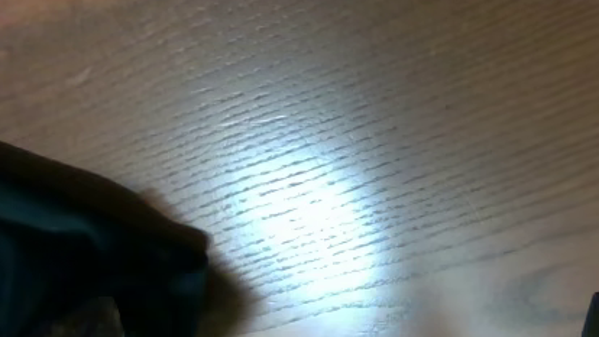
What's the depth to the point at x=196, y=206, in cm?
21.7 cm
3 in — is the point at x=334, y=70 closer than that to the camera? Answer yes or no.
no
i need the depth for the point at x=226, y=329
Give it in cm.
25.0 cm
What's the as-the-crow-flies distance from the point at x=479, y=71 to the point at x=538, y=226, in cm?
8.4 cm
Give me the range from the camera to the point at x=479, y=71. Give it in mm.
182 mm
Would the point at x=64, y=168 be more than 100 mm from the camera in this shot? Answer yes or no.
yes
